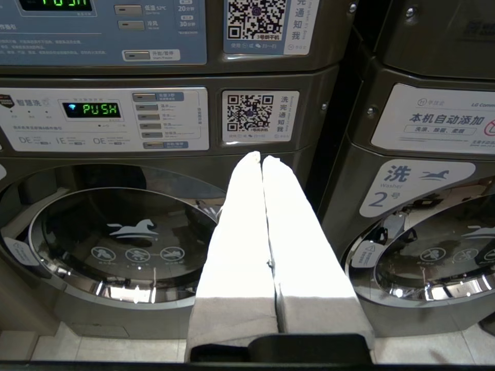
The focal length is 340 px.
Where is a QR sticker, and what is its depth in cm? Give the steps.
Location: (256, 16)
Edge pixels: (227, 20), (284, 20)
Size in pixels = 284 - 227 = 57 px
Real size: about 6.3 cm
Depth = focal length * real size / size in pixels = 340 * 6.3 / 57 = 37.6 cm
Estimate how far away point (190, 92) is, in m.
0.426
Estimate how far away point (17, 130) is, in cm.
46.5
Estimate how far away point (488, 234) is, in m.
0.711
